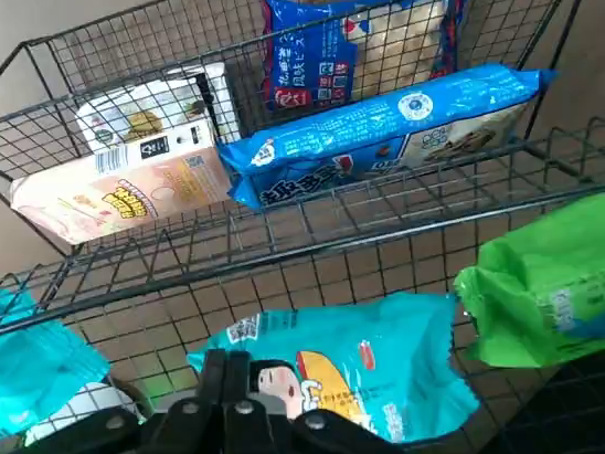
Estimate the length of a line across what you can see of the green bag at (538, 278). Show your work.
Actual size ≈ 4.7 cm
Opposite edges: (525, 225), (559, 364)
Size in the image = √((559 − 525)² + (364 − 225)²) = 143 px
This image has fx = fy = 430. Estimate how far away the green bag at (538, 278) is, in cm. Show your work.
Distance = focal length × actual size ÷ size in the image = 430 × 4.7 ÷ 143 = 14.1 cm
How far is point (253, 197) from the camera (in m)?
0.326
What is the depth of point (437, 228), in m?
0.144
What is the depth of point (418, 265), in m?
0.587
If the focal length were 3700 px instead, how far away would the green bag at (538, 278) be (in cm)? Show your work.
Distance = focal length × actual size ÷ size in the image = 3700 × 4.7 ÷ 143 = 121.6 cm
